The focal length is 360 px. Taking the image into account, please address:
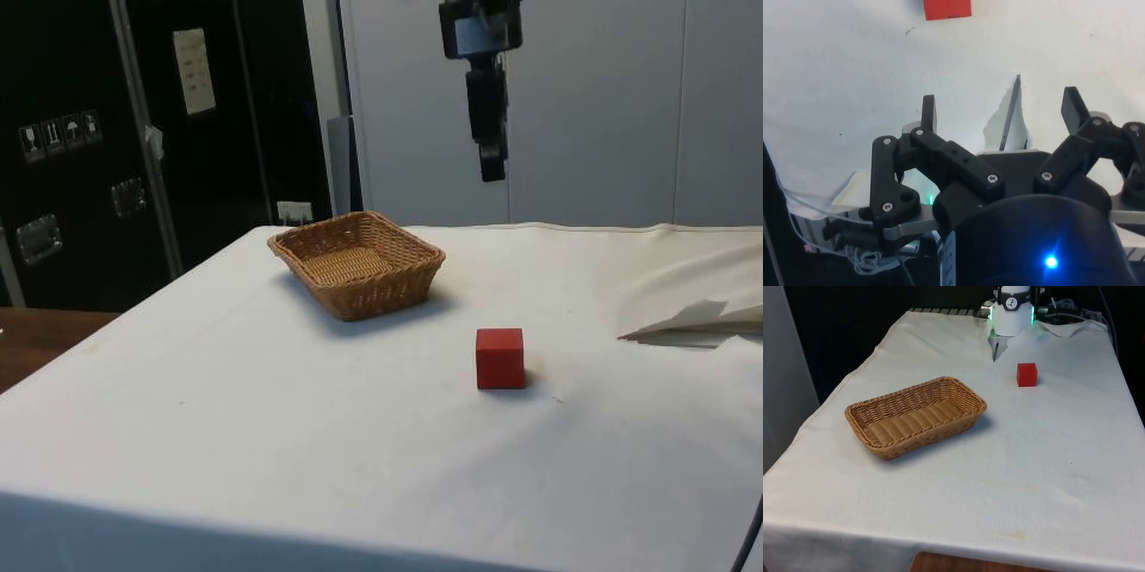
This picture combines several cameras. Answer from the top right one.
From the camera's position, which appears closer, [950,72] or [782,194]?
[950,72]

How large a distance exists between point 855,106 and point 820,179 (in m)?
0.189

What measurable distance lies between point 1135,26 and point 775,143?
54.6 cm

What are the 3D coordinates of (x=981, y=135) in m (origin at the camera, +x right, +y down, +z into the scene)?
(0.042, -0.022, 0.575)

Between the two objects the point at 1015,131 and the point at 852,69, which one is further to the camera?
the point at 1015,131

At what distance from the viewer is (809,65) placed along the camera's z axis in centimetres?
48.4

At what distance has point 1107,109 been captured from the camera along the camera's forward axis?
0.540 metres

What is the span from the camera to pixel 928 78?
0.499m

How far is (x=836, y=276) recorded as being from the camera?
0.828 metres

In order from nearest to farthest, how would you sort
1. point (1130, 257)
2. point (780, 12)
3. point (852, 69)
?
point (780, 12)
point (852, 69)
point (1130, 257)

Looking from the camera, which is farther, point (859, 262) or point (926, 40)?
point (859, 262)

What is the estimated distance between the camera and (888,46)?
0.465 meters

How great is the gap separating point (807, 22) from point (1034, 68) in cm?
29.1

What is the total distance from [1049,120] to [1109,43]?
0.136 meters

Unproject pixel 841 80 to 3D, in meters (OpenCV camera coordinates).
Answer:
(-0.156, -0.096, 0.502)

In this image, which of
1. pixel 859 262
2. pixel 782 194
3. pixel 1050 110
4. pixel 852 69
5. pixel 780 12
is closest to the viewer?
pixel 780 12

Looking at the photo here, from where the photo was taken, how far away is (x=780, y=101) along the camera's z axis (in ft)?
1.730

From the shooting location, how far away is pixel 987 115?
1.795ft

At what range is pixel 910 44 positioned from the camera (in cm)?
46.4

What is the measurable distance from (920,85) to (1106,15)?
0.818 feet

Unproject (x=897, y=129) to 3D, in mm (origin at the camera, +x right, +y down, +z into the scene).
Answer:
(-90, -31, 567)

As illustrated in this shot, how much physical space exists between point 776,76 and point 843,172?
0.666ft

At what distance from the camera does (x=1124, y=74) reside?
0.498m
